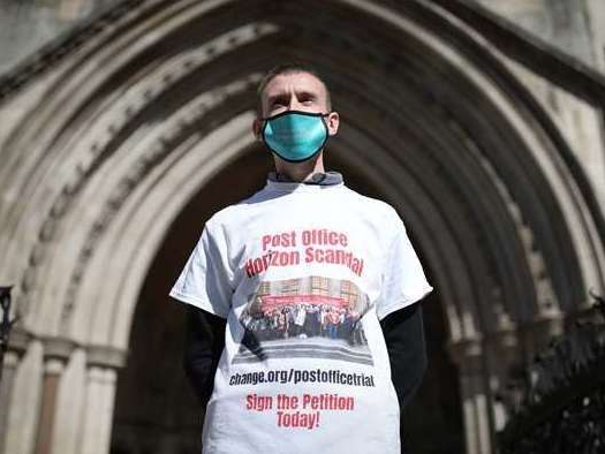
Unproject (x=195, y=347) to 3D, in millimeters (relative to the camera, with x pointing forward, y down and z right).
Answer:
(1604, 273, -243)

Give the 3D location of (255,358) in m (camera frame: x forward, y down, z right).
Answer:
(1.46, 0.27, -0.10)

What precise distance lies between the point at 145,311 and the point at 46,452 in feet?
14.0

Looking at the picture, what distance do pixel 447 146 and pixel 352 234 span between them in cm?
627

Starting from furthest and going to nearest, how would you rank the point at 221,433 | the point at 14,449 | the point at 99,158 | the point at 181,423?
the point at 181,423 → the point at 99,158 → the point at 14,449 → the point at 221,433

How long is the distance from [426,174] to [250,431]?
268 inches

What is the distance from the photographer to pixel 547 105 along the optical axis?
278 inches

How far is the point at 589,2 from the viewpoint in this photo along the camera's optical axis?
25.1 ft

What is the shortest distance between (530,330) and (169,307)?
19.6ft

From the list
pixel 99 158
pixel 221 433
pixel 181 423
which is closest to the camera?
pixel 221 433

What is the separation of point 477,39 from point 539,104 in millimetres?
929

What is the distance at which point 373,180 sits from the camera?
8.23 meters

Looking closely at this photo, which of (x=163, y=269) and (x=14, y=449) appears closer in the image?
(x=14, y=449)

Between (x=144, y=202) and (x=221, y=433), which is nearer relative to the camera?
(x=221, y=433)

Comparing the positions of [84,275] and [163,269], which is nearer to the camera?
[84,275]

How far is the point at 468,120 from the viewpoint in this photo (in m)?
7.49

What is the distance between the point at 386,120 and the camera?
26.6 feet

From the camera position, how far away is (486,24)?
289 inches

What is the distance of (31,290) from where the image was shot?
6935mm

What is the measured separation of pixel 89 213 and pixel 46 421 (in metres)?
2.16

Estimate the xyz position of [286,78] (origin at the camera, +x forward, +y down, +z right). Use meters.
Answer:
(1.71, -0.36, -0.04)

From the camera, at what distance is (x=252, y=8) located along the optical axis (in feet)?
26.6

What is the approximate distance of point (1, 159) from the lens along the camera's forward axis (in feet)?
23.0
